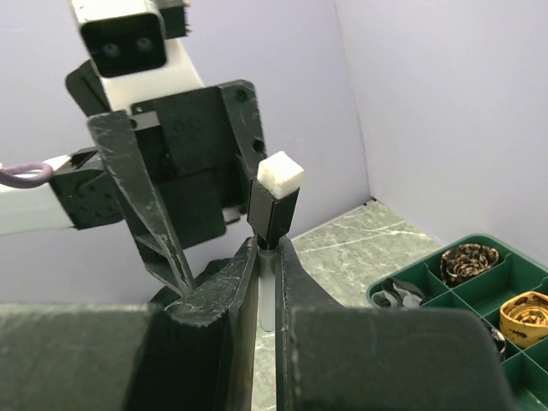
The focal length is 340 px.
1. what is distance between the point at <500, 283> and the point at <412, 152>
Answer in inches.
approximately 11 inches
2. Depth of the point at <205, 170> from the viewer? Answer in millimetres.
approximately 211 millimetres
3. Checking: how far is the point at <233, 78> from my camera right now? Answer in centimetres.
approximately 69 centimetres
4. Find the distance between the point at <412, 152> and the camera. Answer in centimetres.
approximately 68 centimetres
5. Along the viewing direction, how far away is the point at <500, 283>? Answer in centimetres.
approximately 53 centimetres
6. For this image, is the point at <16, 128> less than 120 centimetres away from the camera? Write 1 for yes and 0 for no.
1
